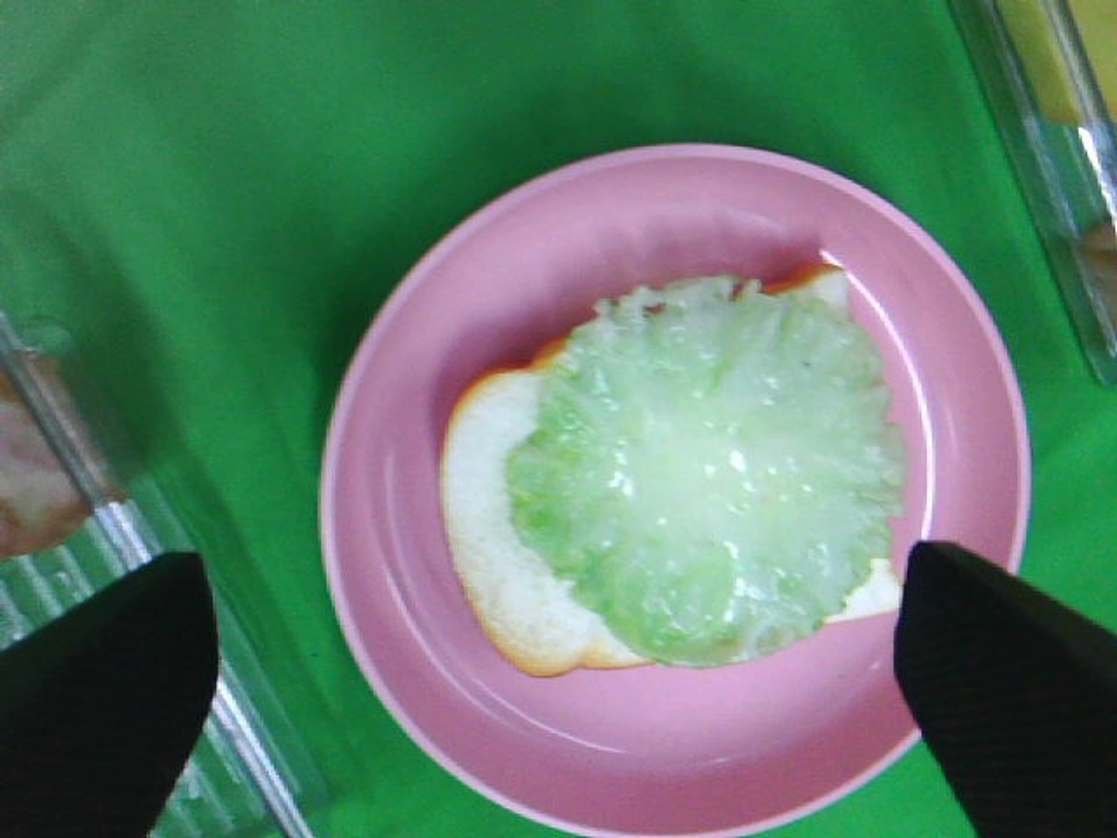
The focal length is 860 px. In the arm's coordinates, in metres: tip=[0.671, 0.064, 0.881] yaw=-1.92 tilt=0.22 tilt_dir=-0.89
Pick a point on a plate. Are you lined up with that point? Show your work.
Plate: at (650, 749)
Going straight down, the gripper lands at: (496, 415)
Gap right in the image ~ 0.051 m
Gap up in the image ~ -0.114 m
Image right, in the arm's axes = (cos(yaw), sin(yaw)) = (cos(-1.92), sin(-1.92)) = (-0.342, -0.940)
Image up, in the arm's axes = (-sin(yaw), cos(yaw)) = (0.940, -0.342)
Move = gap right * image right + gap up * image up = 0.051 * (-0.342, -0.940) + (-0.114) * (0.940, -0.342) = (-0.125, -0.009) m
Target = tip + move = (0.671, 0.064) + (-0.125, -0.009) = (0.546, 0.055) m
Distance to move = sqrt((-0.125)**2 + (-0.009)**2) = 0.125 m
Lined up (within 0.02 m)? 0.125 >= 0.02, so no
